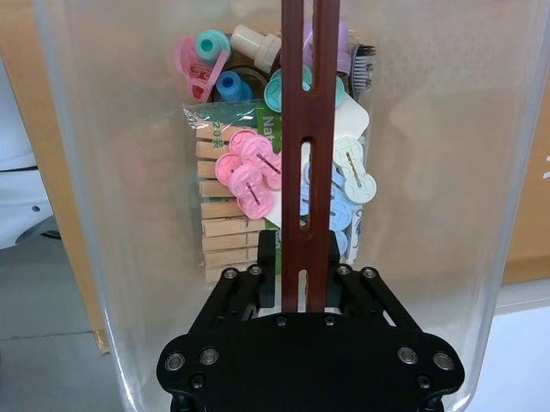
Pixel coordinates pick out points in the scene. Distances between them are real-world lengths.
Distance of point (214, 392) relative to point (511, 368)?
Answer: It's about 42.4 centimeters.
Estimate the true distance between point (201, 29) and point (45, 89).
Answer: Somewhere around 13.3 centimeters.
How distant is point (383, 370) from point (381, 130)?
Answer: They're about 24.8 centimeters apart.
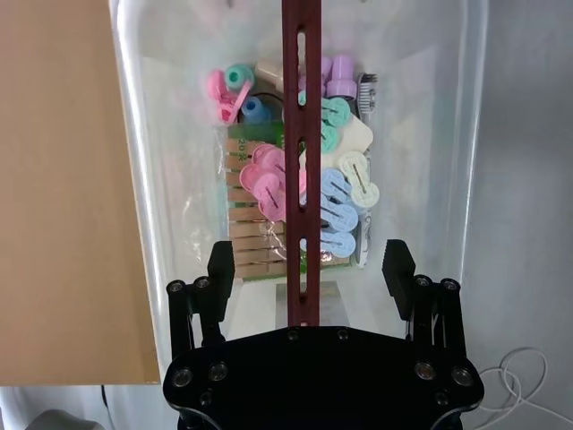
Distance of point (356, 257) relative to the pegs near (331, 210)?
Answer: It's about 7.1 centimeters.
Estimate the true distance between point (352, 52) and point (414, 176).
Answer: Somewhere around 13.4 centimeters.
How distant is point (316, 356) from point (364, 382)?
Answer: They're about 1.7 centimeters apart.
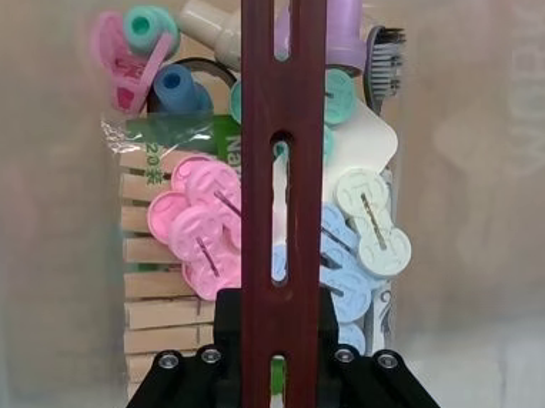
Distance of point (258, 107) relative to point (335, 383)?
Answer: It's about 7.5 centimeters.
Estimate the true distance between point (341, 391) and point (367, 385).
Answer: Somewhere around 0.8 centimeters.
